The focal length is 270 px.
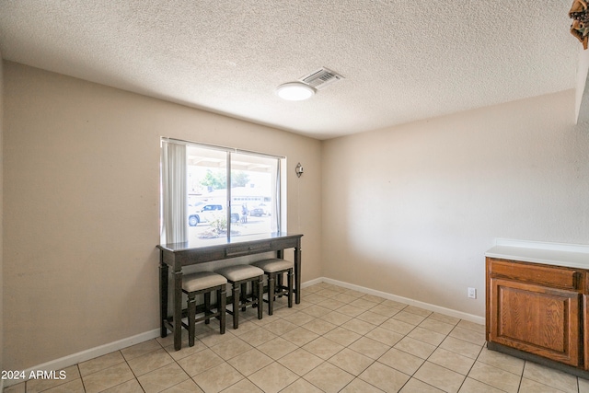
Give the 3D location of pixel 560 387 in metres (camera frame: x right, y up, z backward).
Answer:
(1.97, -1.41, -2.01)

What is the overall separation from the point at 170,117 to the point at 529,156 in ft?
12.3

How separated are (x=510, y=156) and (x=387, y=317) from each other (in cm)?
223

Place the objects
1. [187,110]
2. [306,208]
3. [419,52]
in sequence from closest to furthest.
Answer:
[419,52] → [187,110] → [306,208]

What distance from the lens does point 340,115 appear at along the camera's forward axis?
3.35m

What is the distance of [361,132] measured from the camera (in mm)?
4184

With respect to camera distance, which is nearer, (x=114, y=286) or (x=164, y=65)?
(x=164, y=65)

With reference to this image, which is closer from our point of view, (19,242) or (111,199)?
(19,242)

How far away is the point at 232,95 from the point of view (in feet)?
8.93

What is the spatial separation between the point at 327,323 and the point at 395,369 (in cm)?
96

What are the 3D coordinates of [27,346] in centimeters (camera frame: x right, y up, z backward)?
(-207, -116, -211)

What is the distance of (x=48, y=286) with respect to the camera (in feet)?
7.22

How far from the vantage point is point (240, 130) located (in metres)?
3.56

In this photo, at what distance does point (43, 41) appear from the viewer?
1814 millimetres

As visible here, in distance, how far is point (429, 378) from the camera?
211cm

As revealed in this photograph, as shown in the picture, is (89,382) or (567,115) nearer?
(89,382)

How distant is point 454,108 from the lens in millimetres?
3080

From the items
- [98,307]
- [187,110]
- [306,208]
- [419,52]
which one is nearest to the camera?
[419,52]

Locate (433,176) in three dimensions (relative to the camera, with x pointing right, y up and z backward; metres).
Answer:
(1.76, 0.26, -3.45)

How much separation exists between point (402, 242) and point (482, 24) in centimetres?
269

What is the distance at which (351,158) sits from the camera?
4320mm

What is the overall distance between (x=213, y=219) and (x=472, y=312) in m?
3.22

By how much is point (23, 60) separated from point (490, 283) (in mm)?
4309
